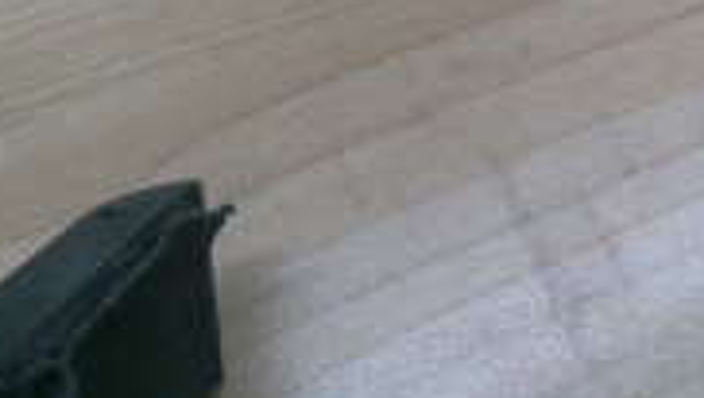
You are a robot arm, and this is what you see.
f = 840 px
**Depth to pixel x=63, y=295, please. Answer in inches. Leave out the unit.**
2.8

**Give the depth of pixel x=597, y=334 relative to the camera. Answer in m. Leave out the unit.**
0.100

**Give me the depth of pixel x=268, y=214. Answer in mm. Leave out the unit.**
113

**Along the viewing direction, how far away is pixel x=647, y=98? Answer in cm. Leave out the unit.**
11.3

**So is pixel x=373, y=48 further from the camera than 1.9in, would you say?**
Yes

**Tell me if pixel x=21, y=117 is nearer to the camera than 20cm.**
Yes

